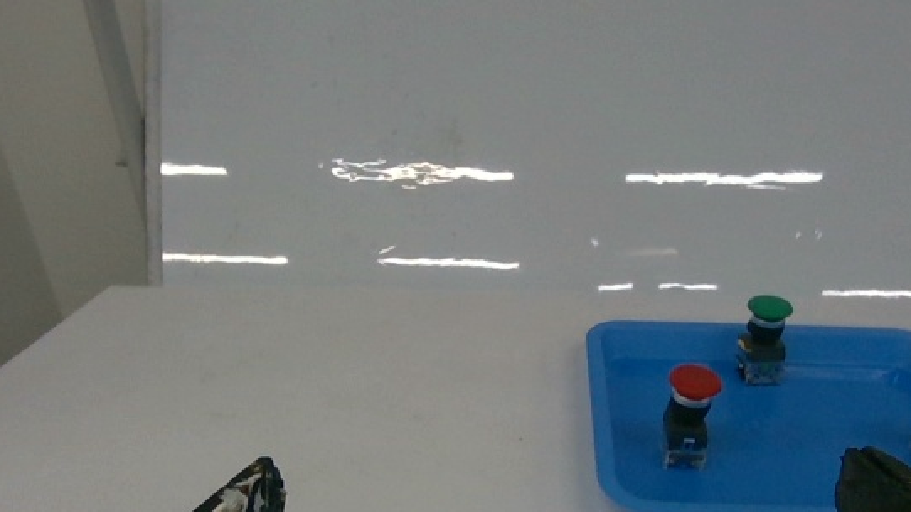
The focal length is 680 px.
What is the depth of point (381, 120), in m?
0.798
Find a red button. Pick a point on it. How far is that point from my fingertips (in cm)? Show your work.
Where the fingertips would meet: at (565, 478), depth ≈ 10.0 cm
Red button: at (696, 381), depth ≈ 48.8 cm
Forward = object depth - fingertip depth = 48.8 - 10.0 = 38.8 cm
Right of the fingertips ≈ 12.8 cm
Down from the fingertips ≈ 1.8 cm
Total distance = √(forward² + right² + down²) = √(38.8² + 12.8² + 1.8²) = 40.9 cm
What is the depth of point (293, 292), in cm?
80.3
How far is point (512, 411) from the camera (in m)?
0.590
